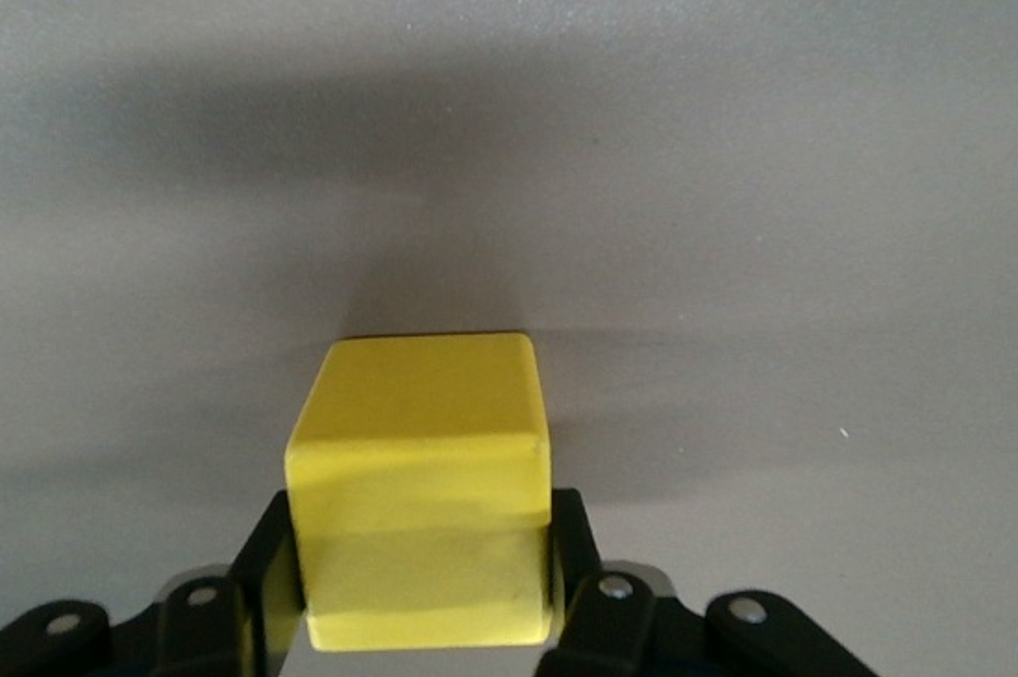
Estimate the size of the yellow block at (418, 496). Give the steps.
True span ≈ 6.4 cm
Opposite edges: (413, 338), (424, 647)
Span in pixels = √((424 − 413)² + (647 − 338)²) = 309 px
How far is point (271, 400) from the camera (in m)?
0.179
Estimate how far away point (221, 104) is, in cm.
15.6
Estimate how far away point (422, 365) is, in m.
0.157
